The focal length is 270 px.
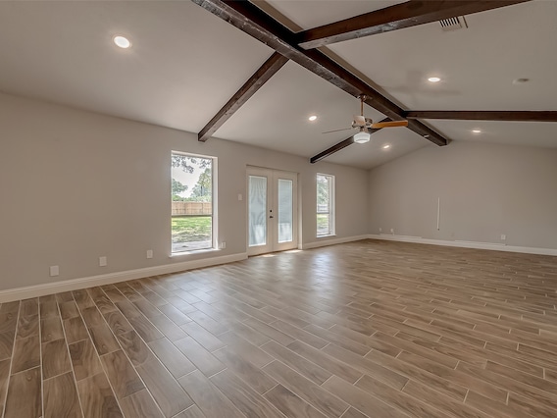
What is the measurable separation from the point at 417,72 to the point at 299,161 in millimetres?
4020

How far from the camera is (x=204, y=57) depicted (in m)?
3.16

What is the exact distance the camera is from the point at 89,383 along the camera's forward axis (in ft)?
5.90

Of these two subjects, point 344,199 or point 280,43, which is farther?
point 344,199

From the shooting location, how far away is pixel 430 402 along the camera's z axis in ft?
5.24

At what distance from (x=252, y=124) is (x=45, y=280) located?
12.9 ft

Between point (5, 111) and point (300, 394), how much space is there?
462 cm

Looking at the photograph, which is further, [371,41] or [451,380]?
[371,41]

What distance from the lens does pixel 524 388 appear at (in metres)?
1.72

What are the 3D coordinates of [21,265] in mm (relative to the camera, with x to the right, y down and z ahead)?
(-3303, 725, 3484)

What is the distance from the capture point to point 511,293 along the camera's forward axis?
3579 mm

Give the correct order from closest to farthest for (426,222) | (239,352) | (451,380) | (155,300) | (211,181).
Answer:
(451,380)
(239,352)
(155,300)
(211,181)
(426,222)

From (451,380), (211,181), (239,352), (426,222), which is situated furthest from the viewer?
(426,222)

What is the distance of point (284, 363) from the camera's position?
6.60ft

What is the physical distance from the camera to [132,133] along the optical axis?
4401mm

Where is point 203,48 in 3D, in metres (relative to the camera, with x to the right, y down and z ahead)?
(-0.84, -1.80, 3.01)

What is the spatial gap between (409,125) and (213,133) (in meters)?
3.95

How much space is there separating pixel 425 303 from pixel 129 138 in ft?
16.1

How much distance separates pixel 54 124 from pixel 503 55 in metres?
5.51

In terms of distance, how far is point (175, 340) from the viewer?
236cm

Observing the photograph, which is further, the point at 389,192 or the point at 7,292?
the point at 389,192

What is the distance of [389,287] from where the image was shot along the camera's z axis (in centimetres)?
383

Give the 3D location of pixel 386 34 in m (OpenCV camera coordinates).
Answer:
(1.14, -1.83, 2.80)
